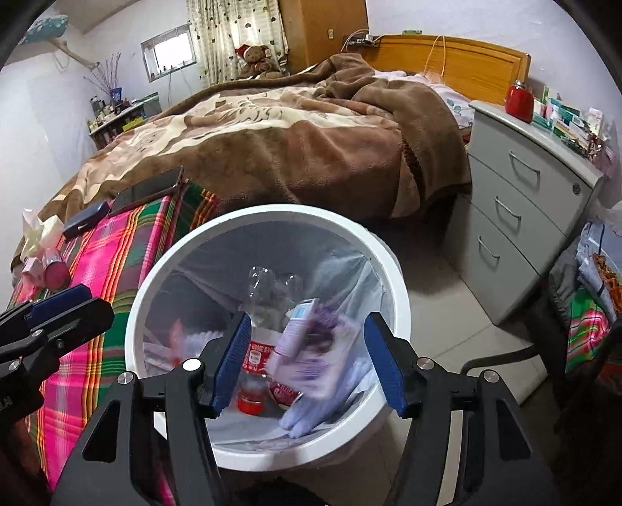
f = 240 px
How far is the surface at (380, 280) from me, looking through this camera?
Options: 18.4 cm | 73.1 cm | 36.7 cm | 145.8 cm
18.4 cm

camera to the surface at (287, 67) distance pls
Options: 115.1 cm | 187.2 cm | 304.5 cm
187.2 cm

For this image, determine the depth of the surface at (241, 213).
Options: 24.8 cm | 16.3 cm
24.8 cm

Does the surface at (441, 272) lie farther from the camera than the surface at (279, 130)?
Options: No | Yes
Yes

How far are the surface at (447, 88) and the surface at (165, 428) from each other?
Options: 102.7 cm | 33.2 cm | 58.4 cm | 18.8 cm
102.7 cm

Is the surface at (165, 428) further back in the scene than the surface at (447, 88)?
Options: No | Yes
No

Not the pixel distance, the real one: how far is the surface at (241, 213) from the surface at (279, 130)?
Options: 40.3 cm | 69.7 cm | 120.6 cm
40.3 cm

